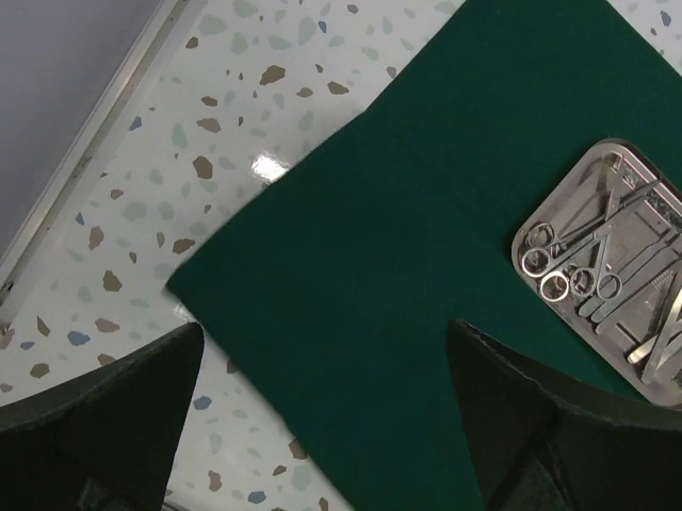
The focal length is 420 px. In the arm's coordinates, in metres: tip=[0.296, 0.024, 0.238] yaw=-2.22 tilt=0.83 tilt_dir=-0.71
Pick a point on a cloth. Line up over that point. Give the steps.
Cloth: pixel (330, 287)
Spot straight below the gripper: (317, 283)
Offset right in the image: about 0.012 m
Offset up in the image: about -0.005 m
Image right, in the arm's axes = (cos(yaw), sin(yaw)) = (cos(-2.22), sin(-2.22)) = (-0.605, -0.797)
Image up, in the arm's axes = (-sin(yaw), cos(yaw)) = (0.797, -0.605)
Move = offset right * image right + offset up * image up = 0.012 * (-0.605, -0.797) + (-0.005) * (0.797, -0.605) = (-0.011, -0.007) m
Goal = tip + move = (0.296, 0.024) + (-0.011, -0.007) = (0.285, 0.017) m
Length of the move = sqrt((-0.011)^2 + (-0.007)^2) = 0.013 m
Lined up already (within 0.02 m)? 0.013 < 0.02, so yes
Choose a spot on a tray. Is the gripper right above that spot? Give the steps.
Tray: pixel (616, 303)
Spot straight below the gripper: (317, 283)
Offset right in the image: about 0.284 m
Offset up in the image: about -0.020 m
Image right, in the arm's axes = (cos(yaw), sin(yaw)) = (cos(-2.22), sin(-2.22)) = (-0.605, -0.797)
Image up, in the arm's axes = (-sin(yaw), cos(yaw)) = (0.797, -0.605)
Move = offset right * image right + offset up * image up = 0.284 * (-0.605, -0.797) + (-0.020) * (0.797, -0.605) = (-0.188, -0.214) m
Goal = tip + move = (0.296, 0.024) + (-0.188, -0.214) = (0.108, -0.190) m
Length of the move = sqrt((-0.188)^2 + (-0.214)^2) = 0.285 m
Lined up (within 0.02 m)? 0.285 >= 0.02, so no
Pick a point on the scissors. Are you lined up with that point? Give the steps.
Scissors: pixel (540, 261)
Spot straight below the gripper: (317, 283)
Offset right in the image: about 0.207 m
Offset up in the image: about 0.020 m
Image right, in the arm's axes = (cos(yaw), sin(yaw)) = (cos(-2.22), sin(-2.22)) = (-0.605, -0.797)
Image up, in the arm's axes = (-sin(yaw), cos(yaw)) = (0.797, -0.605)
Move = offset right * image right + offset up * image up = 0.207 * (-0.605, -0.797) + 0.020 * (0.797, -0.605) = (-0.109, -0.177) m
Goal = tip + move = (0.296, 0.024) + (-0.109, -0.177) = (0.187, -0.153) m
Length of the move = sqrt((-0.109)^2 + (-0.177)^2) = 0.208 m
Lined up (within 0.02 m)? 0.208 >= 0.02, so no
